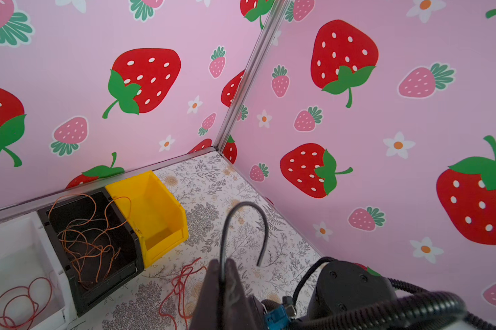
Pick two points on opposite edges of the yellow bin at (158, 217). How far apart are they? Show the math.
True size ≈ 18.5 cm
Edges: (134, 176), (170, 250)
Size in pixels = √((170 - 134)² + (250 - 176)²) = 82 px
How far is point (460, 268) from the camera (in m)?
0.542
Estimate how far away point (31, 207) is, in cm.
49.7
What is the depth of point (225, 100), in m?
0.832
